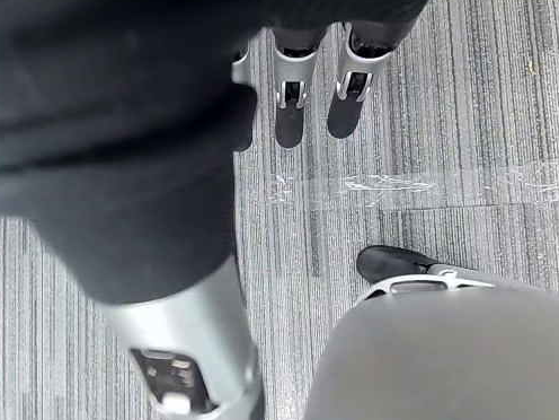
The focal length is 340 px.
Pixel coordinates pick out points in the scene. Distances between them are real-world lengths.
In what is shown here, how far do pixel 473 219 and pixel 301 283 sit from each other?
0.936ft

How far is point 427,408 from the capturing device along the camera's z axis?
9.3 cm

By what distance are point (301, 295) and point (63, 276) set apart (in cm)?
56.0

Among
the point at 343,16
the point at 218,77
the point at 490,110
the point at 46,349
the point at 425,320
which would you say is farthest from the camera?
the point at 46,349

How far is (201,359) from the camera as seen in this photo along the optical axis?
0.060 metres

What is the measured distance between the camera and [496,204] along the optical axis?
21.37 inches

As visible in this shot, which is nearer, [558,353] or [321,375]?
[558,353]

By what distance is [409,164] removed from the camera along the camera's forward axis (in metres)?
0.570

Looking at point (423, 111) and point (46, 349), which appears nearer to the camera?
point (423, 111)

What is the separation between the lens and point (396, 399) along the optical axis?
0.325 ft

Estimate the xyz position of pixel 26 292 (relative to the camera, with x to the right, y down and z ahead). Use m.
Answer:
(-0.620, 0.203, 0.780)

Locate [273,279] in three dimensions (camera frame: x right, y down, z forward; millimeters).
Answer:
(-12, 125, 615)

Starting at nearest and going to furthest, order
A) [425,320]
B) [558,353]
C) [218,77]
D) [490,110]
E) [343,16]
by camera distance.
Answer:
1. [218,77]
2. [343,16]
3. [558,353]
4. [425,320]
5. [490,110]

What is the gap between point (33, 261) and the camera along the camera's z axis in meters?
0.779

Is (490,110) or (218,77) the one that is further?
(490,110)

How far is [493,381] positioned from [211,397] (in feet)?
0.258

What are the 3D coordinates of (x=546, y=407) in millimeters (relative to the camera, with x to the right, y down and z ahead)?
(64, 47, 87)

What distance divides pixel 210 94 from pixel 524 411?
107 millimetres

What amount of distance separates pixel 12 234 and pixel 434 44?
100.2 cm

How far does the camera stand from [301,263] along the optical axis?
60.4cm

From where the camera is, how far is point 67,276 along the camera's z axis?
0.746 m

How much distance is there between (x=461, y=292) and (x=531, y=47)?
56.5cm

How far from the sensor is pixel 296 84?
0.161 m
